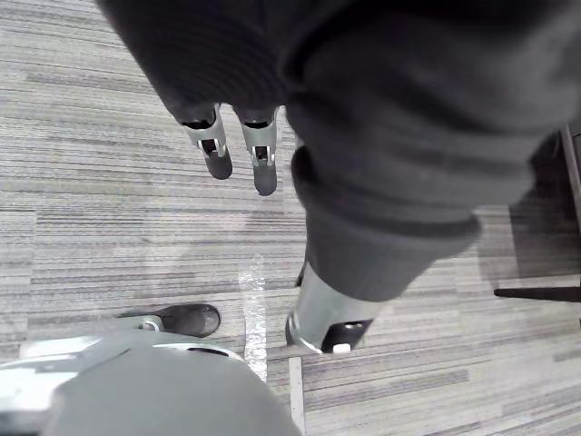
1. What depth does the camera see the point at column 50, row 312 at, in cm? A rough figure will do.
49 cm
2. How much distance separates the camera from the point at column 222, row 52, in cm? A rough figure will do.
7 cm
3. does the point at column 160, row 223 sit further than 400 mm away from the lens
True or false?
true
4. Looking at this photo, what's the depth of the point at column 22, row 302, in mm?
475 mm
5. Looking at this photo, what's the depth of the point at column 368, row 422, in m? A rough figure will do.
0.65 m
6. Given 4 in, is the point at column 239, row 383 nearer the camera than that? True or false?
false
